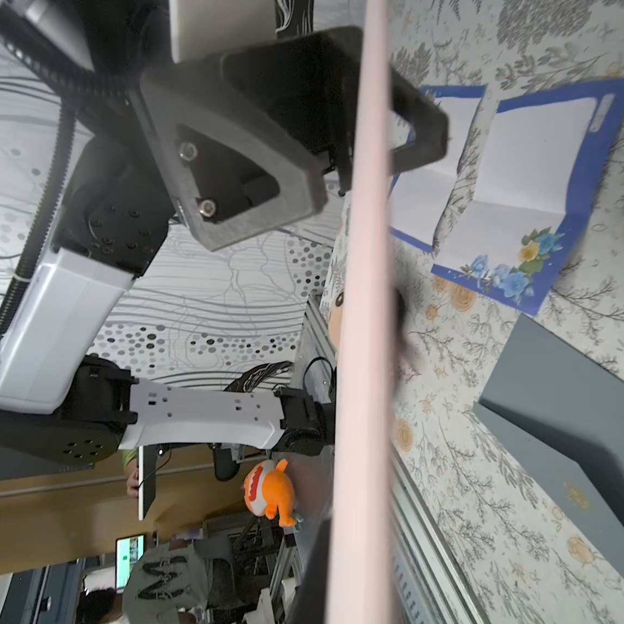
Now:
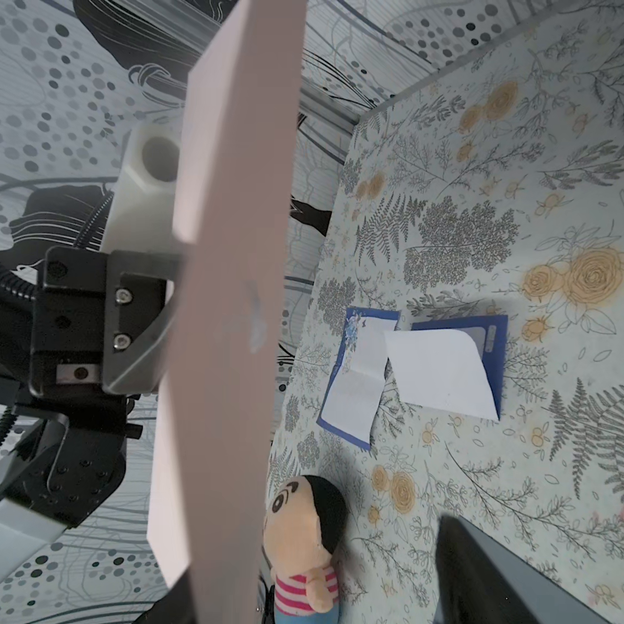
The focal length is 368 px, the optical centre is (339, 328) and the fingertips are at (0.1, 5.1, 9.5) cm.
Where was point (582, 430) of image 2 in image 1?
out of view
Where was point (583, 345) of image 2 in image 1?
out of view
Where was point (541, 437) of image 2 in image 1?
out of view
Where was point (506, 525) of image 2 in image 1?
[571, 322]
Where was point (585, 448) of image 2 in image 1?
out of view
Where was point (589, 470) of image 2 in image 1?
out of view
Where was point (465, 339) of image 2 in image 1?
[567, 115]
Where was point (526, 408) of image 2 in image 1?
out of view
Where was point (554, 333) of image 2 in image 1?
out of view
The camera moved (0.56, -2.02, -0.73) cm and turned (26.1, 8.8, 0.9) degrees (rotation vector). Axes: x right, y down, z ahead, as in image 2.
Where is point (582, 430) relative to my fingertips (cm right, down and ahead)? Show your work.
In image 1: out of view, so can't triangulate
Depth ~ 26.4 cm
Right of the camera ~ 17.5 cm
Down from the camera ~ 6.9 cm
Offset = (right, down, depth) - fingertips = (17.5, 6.9, 26.4) - (0.1, 5.1, 9.5) = (17.4, 1.8, 16.9) cm
If I closed now, would that point be between the fingertips? no
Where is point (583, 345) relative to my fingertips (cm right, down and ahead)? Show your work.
In image 1: out of view, so can't triangulate
Depth ~ 27.4 cm
Right of the camera = (x - centre x) * depth / focal length = (583 - 339) * 27.4 / 368 = 18.2 cm
Down from the camera = (y - centre y) * depth / focal length = (345 - 328) * 27.4 / 368 = 1.3 cm
Offset = (right, down, depth) - fingertips = (18.2, 1.3, 27.4) - (0.1, 5.1, 9.5) = (18.1, -3.8, 17.9) cm
If I closed now, would that point be between the fingertips? no
